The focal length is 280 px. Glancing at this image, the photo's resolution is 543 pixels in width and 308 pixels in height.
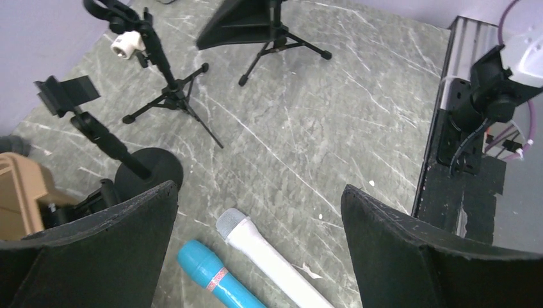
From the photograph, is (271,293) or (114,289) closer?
(114,289)

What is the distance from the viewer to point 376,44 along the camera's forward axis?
59.7 cm

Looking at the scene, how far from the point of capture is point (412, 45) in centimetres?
59.7

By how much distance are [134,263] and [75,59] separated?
636 mm

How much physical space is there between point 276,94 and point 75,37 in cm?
43.4

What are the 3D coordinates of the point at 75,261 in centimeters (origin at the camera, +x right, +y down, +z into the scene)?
(-5.1, 2.7, 7.1)

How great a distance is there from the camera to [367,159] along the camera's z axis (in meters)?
0.484

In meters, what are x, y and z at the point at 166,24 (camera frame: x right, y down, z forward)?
(-0.236, -0.295, 0.619)

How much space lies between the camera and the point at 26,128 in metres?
0.506

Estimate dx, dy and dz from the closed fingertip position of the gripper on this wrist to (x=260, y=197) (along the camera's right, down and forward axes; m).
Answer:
(-0.011, 0.051, 0.304)

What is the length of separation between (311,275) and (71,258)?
1.260ft

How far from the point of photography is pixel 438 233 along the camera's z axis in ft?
0.277

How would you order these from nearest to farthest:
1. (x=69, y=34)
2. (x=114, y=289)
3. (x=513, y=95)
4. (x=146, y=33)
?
(x=114, y=289)
(x=146, y=33)
(x=513, y=95)
(x=69, y=34)

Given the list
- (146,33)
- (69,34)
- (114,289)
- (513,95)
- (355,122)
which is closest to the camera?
(114,289)

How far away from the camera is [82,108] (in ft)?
1.719

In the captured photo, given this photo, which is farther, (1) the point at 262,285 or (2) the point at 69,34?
(2) the point at 69,34

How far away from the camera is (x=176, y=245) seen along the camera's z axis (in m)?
0.422

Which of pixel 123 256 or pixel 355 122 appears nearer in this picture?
pixel 123 256

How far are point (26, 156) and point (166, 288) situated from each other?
34.8 cm

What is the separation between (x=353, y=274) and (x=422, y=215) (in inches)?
5.95

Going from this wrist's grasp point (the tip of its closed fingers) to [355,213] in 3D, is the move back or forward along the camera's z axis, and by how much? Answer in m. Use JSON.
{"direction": "back", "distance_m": 0.024}

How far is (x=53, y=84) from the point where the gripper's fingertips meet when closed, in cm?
22.8

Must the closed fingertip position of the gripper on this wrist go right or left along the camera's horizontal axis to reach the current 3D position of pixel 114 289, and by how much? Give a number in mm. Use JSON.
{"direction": "left", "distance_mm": 45}

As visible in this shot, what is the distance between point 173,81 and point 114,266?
1.301 feet

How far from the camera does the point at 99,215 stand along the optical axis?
95 mm

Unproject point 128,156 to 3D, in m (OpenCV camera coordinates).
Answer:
(-0.196, 0.002, 0.378)

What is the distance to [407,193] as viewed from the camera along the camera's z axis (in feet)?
1.503
